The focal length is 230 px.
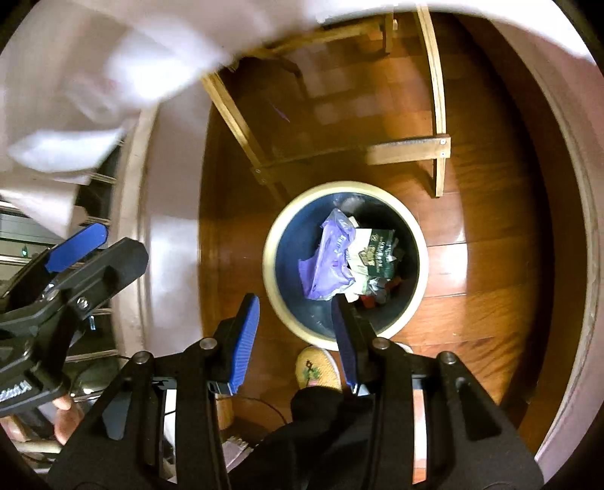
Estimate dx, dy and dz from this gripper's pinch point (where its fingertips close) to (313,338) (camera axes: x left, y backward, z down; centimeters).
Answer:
(-2.5, -18.9, 11.5)

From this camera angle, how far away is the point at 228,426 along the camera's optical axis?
640mm

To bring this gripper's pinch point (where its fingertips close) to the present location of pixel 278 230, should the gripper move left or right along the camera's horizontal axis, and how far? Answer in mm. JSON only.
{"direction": "left", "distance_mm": 28}

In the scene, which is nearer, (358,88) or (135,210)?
(135,210)

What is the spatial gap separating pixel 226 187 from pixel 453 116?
734 mm

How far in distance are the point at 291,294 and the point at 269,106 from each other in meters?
0.658

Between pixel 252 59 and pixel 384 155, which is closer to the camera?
pixel 384 155

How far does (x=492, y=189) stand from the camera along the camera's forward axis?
0.407m

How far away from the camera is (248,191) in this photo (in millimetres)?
704

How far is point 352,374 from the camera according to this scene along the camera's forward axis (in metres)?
0.072

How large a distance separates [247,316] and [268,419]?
778 millimetres

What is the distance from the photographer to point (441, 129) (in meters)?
0.332

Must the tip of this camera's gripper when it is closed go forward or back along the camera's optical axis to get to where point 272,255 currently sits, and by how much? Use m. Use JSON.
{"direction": "forward", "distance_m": 0.225}

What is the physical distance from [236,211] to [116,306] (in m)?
0.466

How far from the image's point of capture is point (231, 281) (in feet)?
2.298

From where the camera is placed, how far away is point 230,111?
380 mm

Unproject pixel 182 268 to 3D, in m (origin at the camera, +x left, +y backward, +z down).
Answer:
(0.328, -0.612, 0.096)

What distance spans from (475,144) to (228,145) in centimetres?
78.0

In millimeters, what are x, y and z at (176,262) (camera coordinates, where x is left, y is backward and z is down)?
(336, -589, 76)

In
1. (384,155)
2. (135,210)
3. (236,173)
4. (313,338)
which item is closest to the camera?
(313,338)

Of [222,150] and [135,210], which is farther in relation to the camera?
[222,150]

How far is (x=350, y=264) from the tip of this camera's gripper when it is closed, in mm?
321

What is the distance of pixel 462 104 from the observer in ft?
1.464

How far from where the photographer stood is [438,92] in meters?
0.276

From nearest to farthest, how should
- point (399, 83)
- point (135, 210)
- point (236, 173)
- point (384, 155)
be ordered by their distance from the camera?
point (384, 155)
point (135, 210)
point (399, 83)
point (236, 173)

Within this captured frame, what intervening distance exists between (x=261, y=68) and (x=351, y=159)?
0.687 meters

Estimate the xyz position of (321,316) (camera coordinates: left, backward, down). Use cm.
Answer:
(-4.4, -39.7, 14.4)
